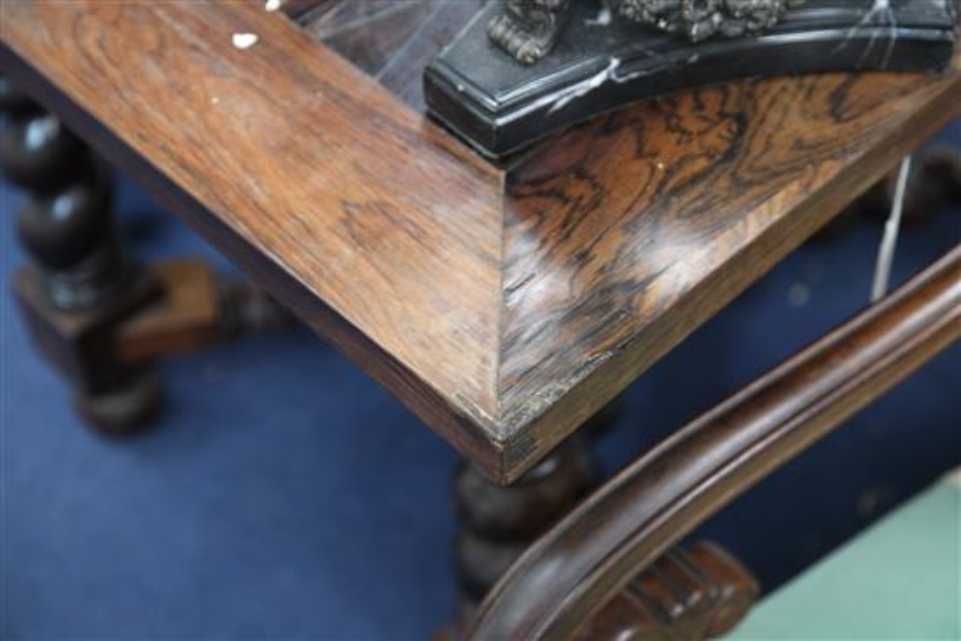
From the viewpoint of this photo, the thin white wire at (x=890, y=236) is 1.99 m away.
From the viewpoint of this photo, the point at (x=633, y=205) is 1.70 m away.
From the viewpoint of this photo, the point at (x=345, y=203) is 1.69 m away.
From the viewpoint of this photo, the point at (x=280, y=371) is 2.63 m away.
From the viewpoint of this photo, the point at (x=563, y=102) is 1.72 m away.
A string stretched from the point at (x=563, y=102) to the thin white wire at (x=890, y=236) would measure 0.42 m.
